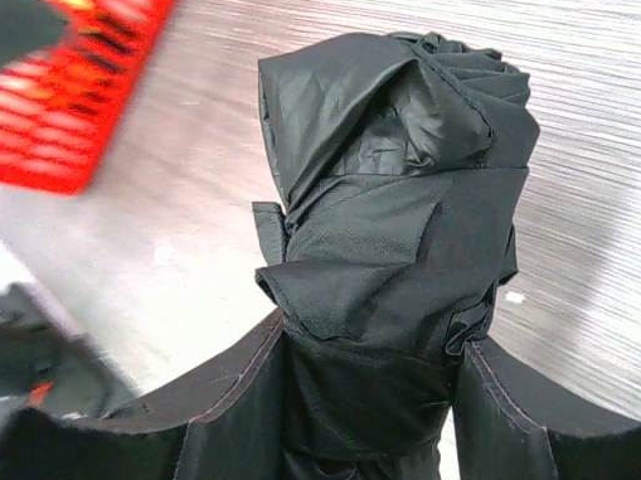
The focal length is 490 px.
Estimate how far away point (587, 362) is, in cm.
22.6
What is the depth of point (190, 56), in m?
0.423
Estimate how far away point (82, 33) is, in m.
0.392
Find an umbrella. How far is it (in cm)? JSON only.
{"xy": [401, 135], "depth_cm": 10.7}
